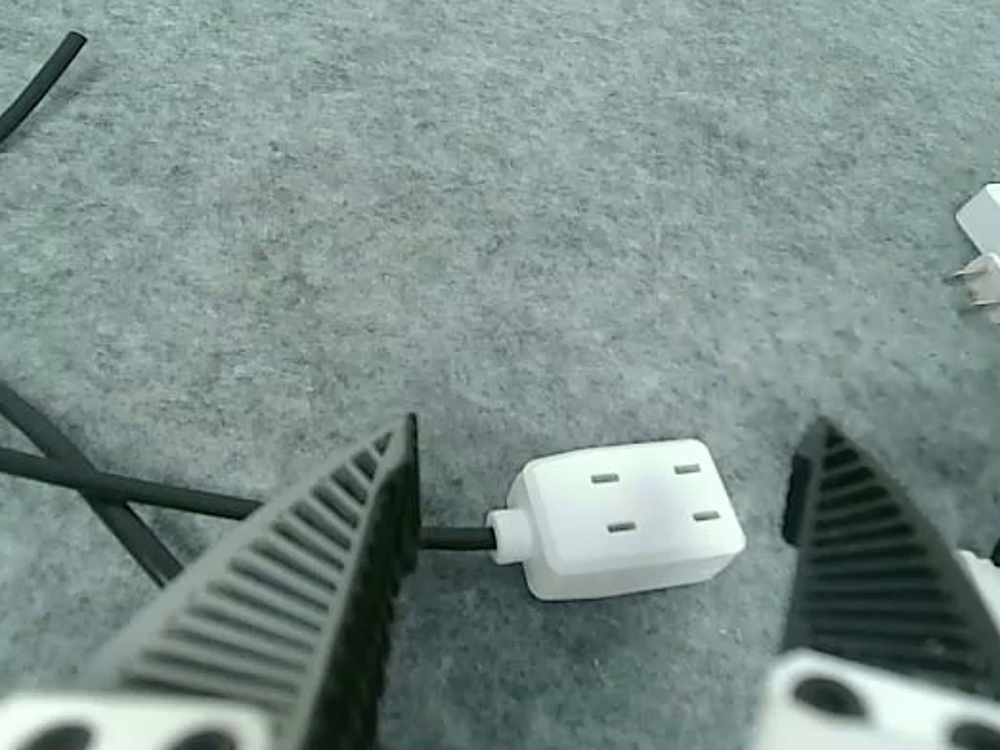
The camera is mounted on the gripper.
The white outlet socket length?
close to 5.5 centimetres
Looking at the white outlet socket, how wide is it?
That'd be about 3.2 centimetres.
